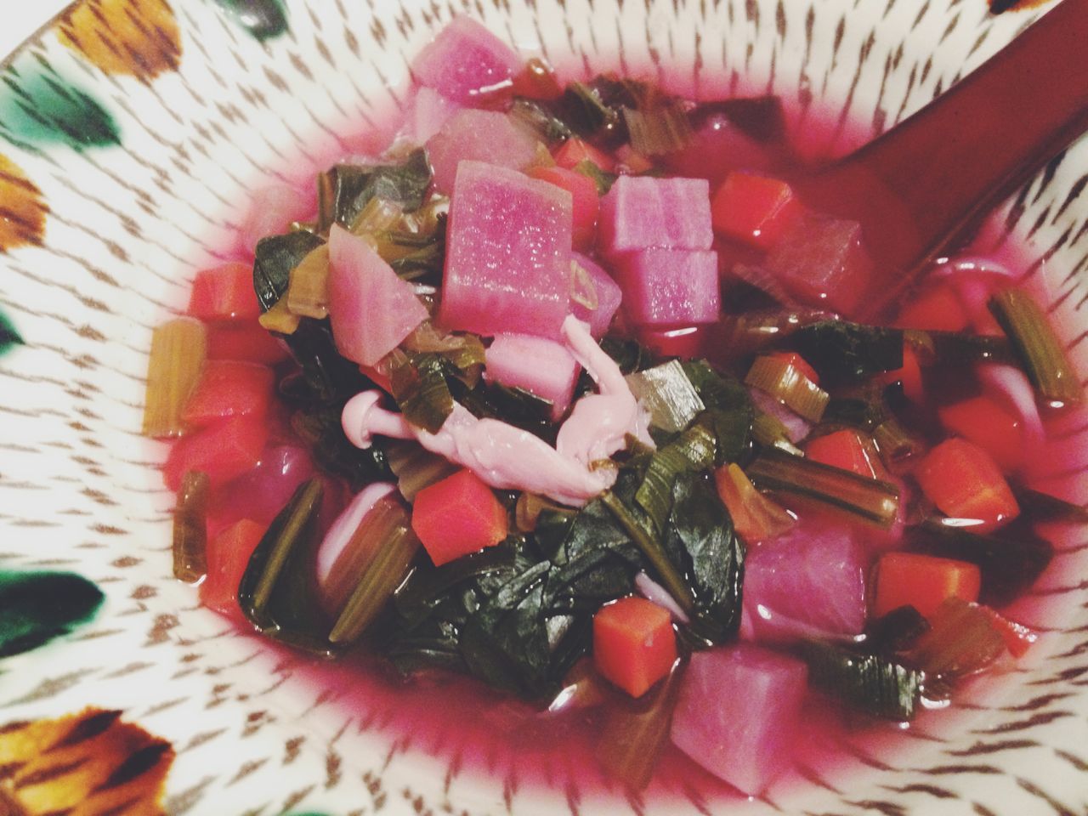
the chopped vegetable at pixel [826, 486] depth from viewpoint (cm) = 13.4
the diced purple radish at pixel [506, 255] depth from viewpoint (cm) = 12.5
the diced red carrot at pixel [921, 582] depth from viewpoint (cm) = 13.0
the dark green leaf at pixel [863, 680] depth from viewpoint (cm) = 12.5
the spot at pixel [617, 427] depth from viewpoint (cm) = 12.9
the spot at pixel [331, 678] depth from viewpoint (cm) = 12.8
